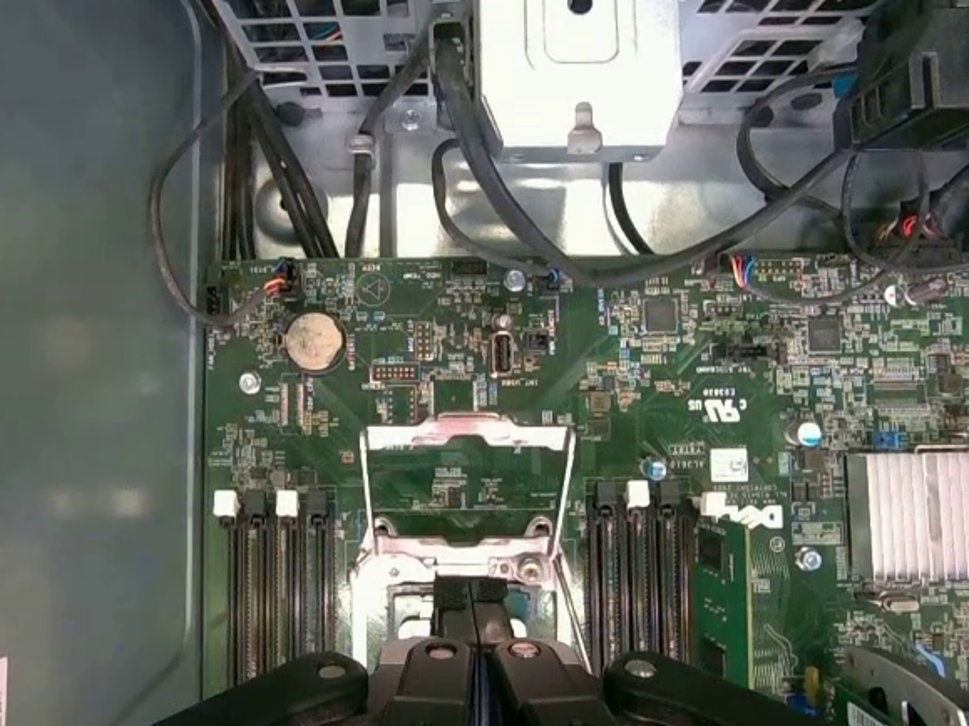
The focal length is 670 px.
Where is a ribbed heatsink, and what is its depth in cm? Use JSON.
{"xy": [909, 517], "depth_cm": 21.9}
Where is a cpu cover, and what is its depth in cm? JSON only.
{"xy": [467, 434], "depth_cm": 22.0}
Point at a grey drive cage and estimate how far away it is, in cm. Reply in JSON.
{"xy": [578, 40], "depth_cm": 15.9}
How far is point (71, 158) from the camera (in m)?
0.153
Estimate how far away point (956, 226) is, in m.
0.238
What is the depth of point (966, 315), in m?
0.234
